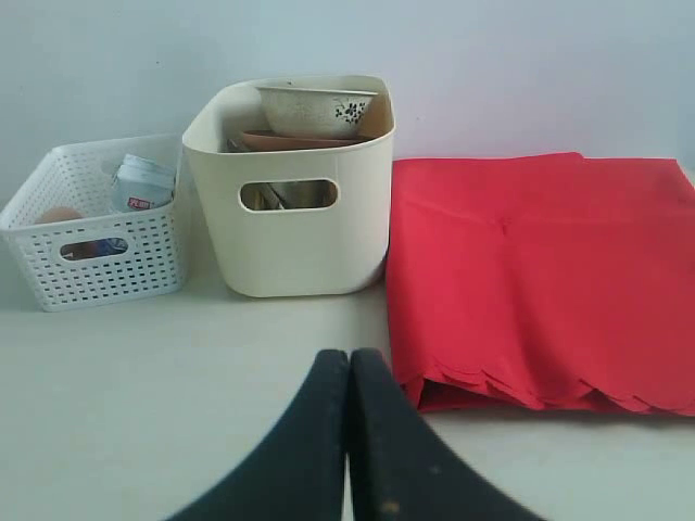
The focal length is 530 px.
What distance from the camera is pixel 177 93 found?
65.3 cm

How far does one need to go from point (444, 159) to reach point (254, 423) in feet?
1.425

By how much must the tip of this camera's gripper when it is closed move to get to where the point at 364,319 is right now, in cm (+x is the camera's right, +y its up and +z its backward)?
(1.5, -3.4, -33.2)

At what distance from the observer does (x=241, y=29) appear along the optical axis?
611mm

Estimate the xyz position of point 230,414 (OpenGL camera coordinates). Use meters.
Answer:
(-0.079, -0.121, -0.373)

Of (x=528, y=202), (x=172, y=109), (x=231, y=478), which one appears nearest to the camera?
(x=231, y=478)

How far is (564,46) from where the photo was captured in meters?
0.614

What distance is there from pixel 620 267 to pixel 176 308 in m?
0.395

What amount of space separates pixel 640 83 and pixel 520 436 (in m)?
0.487

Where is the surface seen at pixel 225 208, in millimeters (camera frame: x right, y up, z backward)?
(-96, 25, -432)

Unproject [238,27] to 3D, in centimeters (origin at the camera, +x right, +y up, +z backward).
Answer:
(-12.0, 24.0, -60.9)

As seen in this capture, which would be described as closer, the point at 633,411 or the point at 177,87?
the point at 633,411

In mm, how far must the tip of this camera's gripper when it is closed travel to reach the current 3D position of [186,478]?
259

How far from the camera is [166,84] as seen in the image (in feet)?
2.121

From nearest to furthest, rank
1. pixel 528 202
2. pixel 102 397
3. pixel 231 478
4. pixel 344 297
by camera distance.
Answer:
pixel 231 478 < pixel 102 397 < pixel 344 297 < pixel 528 202

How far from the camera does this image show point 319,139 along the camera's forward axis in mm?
528

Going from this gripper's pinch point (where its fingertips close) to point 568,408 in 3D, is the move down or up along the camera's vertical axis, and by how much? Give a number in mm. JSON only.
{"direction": "down", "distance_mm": 74}

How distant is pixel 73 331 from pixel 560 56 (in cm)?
58.3

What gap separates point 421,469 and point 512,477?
283 mm

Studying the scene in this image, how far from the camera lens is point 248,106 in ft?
1.942

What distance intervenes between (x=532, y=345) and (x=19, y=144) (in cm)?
65.8

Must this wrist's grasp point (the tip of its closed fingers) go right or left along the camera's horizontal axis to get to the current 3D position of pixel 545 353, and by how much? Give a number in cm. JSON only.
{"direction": "right", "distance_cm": 13.9}

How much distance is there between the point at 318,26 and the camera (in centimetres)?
60.7

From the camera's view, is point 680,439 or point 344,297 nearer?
point 680,439

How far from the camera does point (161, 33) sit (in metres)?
0.614

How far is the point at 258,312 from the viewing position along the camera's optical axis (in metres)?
0.472

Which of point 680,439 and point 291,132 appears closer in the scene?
point 680,439
